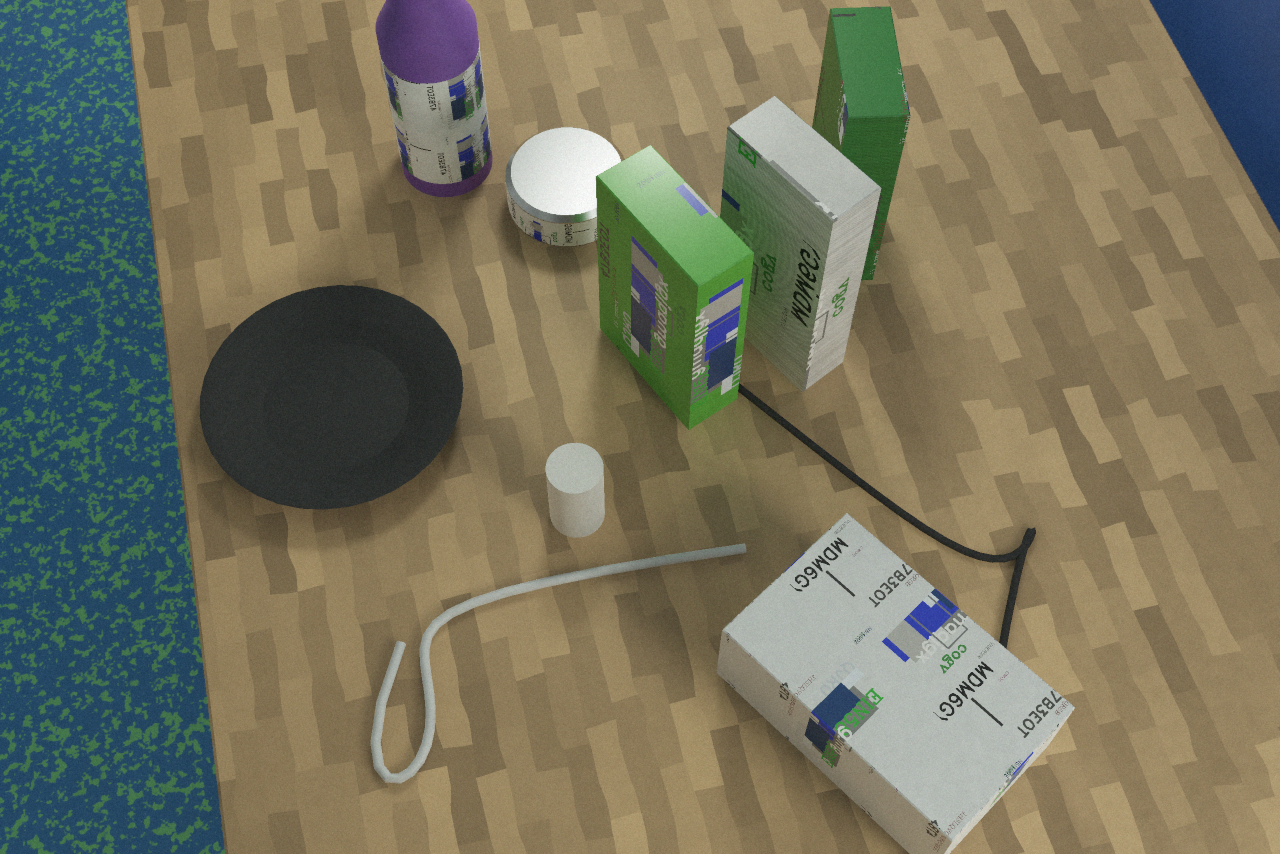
Prompt: Please report the distance between the lens and the plate at x=331, y=397. Report lengths in cm.
Response: approximately 102.6 cm

Prompt: Work out how far the cylinder at x=575, y=489 is from the camera's viewpoint. Report lengths in cm.
Response: approximately 93.0 cm

Prompt: Can you tell how far the point at x=578, y=220 is from the camera? Report lengths in cm.
Response: approximately 106.4 cm

Prompt: If you measured from the camera, would the point at x=753, y=784 or the point at x=38, y=123 be closer?
Response: the point at x=753, y=784

Prompt: Report the depth value at the point at x=543, y=723. Report lengths in cm.
Response: approximately 92.0 cm

